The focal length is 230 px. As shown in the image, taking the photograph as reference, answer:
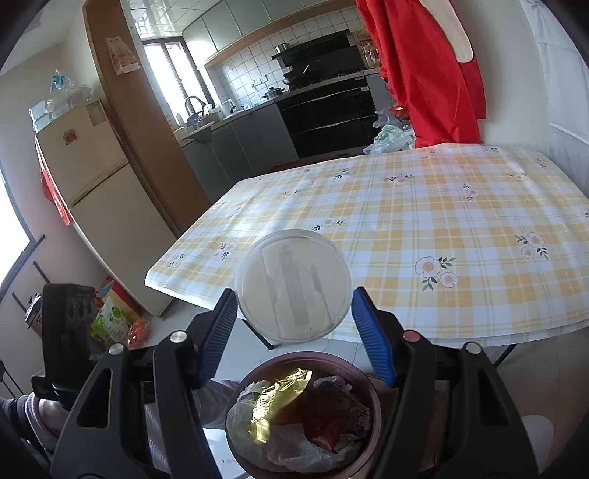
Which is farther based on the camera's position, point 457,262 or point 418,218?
point 418,218

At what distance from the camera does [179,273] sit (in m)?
0.525

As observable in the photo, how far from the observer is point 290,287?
124mm

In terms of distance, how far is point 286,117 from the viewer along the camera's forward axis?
6.704ft

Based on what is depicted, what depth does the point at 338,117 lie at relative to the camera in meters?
1.885

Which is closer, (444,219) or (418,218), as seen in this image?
(444,219)

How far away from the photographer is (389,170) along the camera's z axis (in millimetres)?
551

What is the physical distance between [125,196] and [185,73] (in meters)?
2.146

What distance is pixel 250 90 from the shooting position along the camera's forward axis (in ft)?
8.012

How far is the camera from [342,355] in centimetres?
69.9

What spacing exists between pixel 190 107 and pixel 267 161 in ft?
3.596

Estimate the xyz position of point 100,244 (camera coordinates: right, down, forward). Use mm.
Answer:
(-1052, 43, 892)

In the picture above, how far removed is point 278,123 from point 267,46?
44.53 inches

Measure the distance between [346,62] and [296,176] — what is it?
6.482ft

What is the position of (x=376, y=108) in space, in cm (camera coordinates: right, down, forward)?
(70.2, -111.2, 166.1)

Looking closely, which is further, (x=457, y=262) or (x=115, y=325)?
(x=115, y=325)

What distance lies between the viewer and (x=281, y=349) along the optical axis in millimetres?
802

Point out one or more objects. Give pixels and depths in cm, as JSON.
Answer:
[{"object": "checked floral cloth", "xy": [423, 221], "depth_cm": 35.6}]
